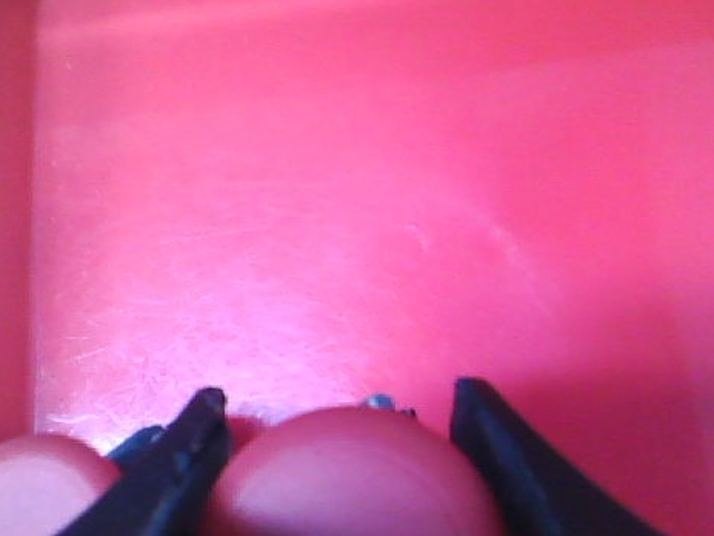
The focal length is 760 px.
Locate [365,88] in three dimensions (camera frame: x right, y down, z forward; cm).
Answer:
(0.3, -5.6, 23.4)

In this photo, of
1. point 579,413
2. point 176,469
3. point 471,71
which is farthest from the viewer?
point 471,71

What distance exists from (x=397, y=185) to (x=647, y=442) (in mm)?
98

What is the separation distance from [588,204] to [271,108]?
100 millimetres

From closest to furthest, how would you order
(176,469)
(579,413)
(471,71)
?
1. (176,469)
2. (579,413)
3. (471,71)

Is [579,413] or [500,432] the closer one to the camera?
[500,432]

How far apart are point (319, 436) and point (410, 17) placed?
17.4 centimetres

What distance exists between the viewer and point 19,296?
22.7cm

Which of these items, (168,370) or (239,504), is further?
(168,370)

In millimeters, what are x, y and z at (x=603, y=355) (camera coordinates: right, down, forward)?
(67, 24, 211)

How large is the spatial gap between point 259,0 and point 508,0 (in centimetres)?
8.0

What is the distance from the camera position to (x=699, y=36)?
0.23 metres

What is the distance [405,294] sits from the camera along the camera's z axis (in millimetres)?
220

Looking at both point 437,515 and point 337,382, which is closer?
point 437,515

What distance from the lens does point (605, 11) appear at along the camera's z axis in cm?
23.2

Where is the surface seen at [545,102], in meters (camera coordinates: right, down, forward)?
(0.056, -0.050, 0.227)

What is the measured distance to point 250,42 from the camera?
0.24 metres

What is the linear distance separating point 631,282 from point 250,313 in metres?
0.11

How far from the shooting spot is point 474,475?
9.6cm

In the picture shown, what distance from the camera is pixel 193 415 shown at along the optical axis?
0.336 ft

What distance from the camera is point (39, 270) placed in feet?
0.76

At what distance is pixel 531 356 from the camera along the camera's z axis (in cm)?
21.3

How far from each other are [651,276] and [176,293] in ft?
0.45
